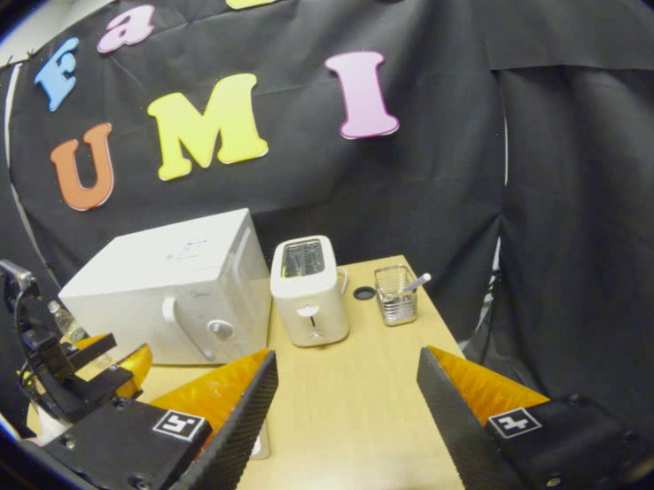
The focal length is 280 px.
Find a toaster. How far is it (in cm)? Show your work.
Pixel: (308, 290)
Edge pixels: (271, 294), (344, 289)
Size in the image = √((344 − 271)² + (294 − 289)²) = 73 px
Actual size ≈ 12.9 cm
Depth = focal length × actual size ÷ size in the image = 280 × 12.9 ÷ 73 = 49.5 cm
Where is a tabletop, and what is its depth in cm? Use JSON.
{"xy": [351, 433], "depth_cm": 34.4}
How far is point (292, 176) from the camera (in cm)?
78.9
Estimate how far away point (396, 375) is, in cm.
44.5
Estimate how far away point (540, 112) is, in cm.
54.7
